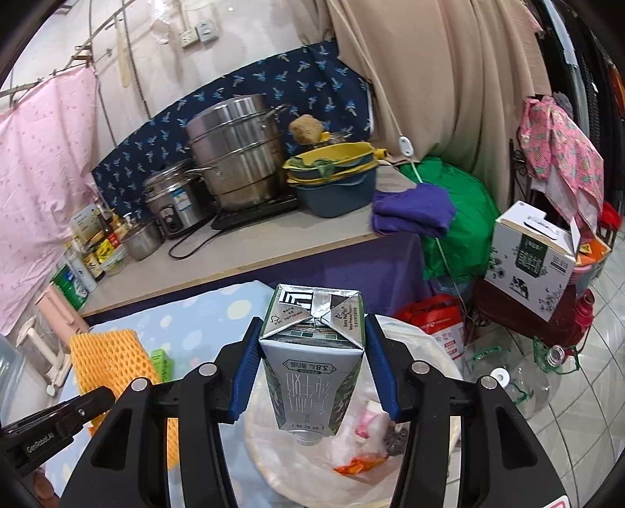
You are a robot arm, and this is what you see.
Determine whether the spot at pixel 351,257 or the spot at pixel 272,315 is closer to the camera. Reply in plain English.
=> In the depth comparison of the spot at pixel 351,257 and the spot at pixel 272,315, the closer one is the spot at pixel 272,315.
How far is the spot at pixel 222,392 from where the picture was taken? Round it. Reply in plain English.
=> The spot at pixel 222,392 has a depth from the camera of 7 cm.
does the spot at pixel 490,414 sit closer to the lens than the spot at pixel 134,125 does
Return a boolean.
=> True
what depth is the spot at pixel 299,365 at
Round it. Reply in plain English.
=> Looking through the camera, the spot at pixel 299,365 is about 10 cm away.
